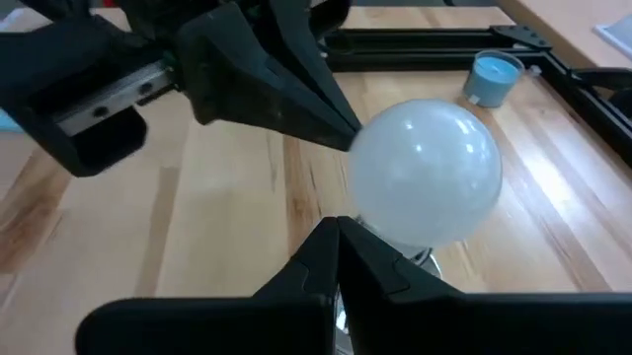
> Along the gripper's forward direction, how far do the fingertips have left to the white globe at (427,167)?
7 mm
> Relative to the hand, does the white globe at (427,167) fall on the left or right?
Right
